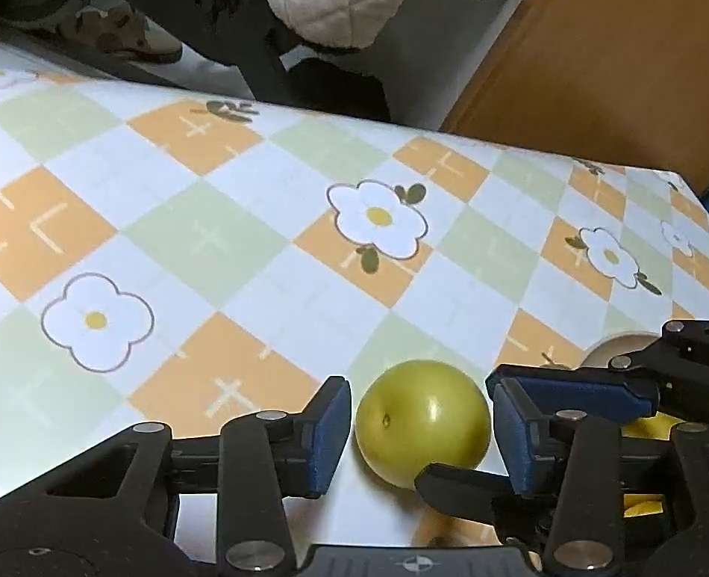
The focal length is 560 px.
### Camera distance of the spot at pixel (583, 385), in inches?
6.5

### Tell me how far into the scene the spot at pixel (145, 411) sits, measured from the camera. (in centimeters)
17.9

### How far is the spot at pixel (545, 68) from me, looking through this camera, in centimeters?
51.4

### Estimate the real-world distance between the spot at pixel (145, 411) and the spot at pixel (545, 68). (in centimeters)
50.3

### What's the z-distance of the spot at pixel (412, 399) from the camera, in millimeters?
176

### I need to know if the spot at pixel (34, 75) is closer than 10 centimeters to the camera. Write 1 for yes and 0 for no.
0

